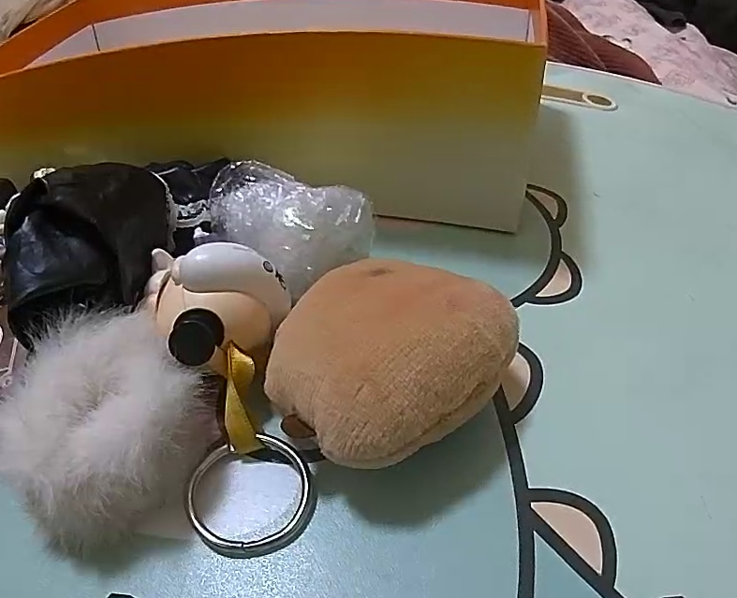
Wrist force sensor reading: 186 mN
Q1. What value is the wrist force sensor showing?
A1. The wrist force sensor reads 186 mN.

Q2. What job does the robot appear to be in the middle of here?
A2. Probably sorting or tidying small items

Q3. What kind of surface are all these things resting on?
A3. A pale green tabletop with cartoon line art

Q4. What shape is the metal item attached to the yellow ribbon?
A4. It is a round ring.

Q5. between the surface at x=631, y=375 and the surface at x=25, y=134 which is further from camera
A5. The surface at x=25, y=134

